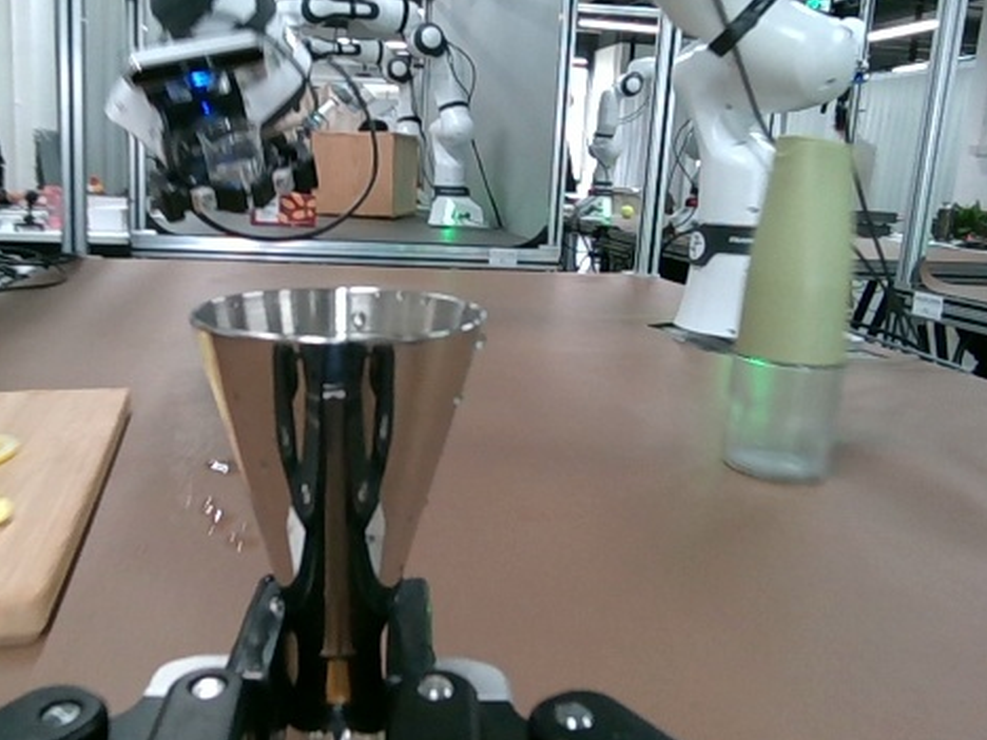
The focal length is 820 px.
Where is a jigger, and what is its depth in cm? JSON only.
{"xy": [336, 380], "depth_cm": 11.4}
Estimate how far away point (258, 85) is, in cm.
57.0
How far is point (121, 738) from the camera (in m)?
0.113
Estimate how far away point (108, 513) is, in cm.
46.3
